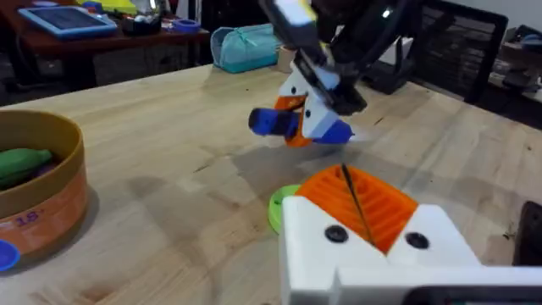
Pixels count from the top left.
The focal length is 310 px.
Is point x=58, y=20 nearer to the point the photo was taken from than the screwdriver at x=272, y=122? No
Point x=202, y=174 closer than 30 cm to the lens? No
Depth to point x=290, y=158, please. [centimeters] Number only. 49.0
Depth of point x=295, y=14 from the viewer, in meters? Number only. 0.251
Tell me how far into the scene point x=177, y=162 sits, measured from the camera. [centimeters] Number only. 44.2
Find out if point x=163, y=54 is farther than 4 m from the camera No
